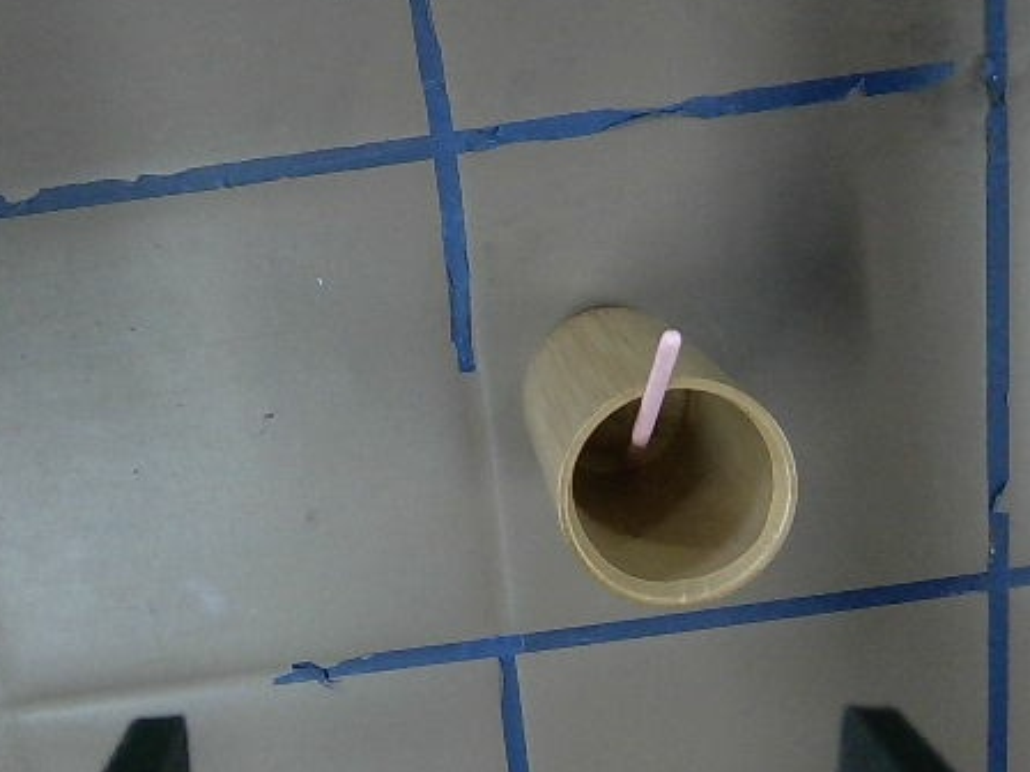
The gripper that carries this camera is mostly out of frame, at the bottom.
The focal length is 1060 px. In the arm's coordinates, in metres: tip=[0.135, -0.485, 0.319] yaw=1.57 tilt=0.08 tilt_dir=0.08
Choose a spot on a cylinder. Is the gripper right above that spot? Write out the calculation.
Cylinder: pixel (672, 522)
Spot straight below the gripper: (454, 356)
Offset right in the picture ≈ 0.083 m
Offset up in the picture ≈ -0.054 m
Picture right, in the arm's axes = (cos(yaw), sin(yaw)) = (cos(1.57), sin(1.57)) = (0.001, 1.000)
Picture up, in the arm's axes = (-sin(yaw), cos(yaw)) = (-1.000, 0.001)
Move = offset right · picture right + offset up · picture up = 0.083 · (0.001, 1.000) + (-0.054) · (-1.000, 0.001) = (0.054, 0.083) m
Target = tip + move = (0.135, -0.485) + (0.054, 0.083) = (0.189, -0.402) m
Length of the move = √(0.054² + 0.083²) = 0.099 m
Lined up (within 0.02 m)? 0.099 ≥ 0.02, so no
